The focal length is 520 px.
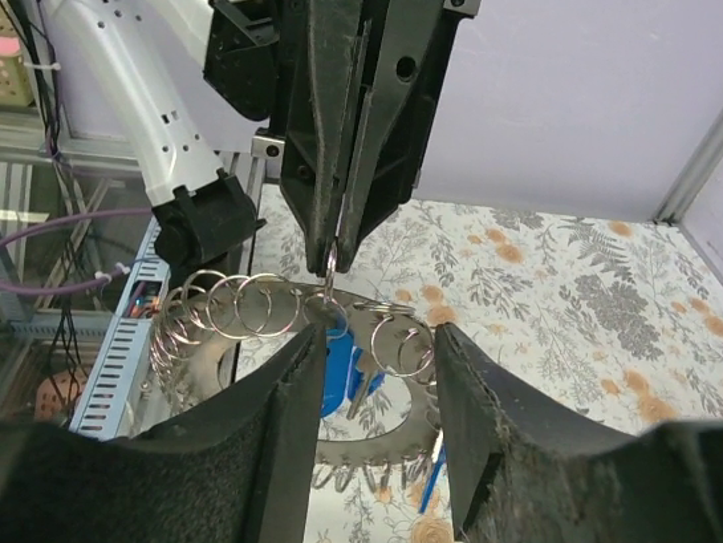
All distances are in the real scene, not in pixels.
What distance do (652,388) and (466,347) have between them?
587mm

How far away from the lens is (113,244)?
648 millimetres

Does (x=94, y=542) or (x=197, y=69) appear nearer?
(x=94, y=542)

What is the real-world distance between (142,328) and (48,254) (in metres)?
0.182

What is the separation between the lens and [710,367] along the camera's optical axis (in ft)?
2.091

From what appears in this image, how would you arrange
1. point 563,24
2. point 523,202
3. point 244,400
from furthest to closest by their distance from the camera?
point 523,202
point 563,24
point 244,400

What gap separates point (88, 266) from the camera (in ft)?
2.036

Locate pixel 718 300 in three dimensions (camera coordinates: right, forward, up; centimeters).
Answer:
(53.0, 74.2, -4.3)

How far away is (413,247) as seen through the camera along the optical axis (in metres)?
0.718

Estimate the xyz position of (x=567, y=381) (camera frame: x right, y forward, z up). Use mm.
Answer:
(236, 585, -126)

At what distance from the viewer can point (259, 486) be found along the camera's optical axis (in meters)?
0.074

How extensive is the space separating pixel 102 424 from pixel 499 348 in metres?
0.419

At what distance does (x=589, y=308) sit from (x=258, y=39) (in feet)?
1.838

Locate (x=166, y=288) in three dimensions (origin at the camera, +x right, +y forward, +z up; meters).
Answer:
(-0.222, 0.603, -0.020)

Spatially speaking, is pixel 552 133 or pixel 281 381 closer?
pixel 281 381

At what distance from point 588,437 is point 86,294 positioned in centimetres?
61.1

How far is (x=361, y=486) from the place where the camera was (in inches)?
18.25

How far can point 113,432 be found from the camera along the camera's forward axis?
466mm

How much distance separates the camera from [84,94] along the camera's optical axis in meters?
0.741

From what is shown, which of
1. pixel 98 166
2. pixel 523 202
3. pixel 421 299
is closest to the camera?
pixel 421 299

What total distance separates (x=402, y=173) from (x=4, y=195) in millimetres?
664

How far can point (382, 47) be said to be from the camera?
189mm

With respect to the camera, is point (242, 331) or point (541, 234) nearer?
point (242, 331)
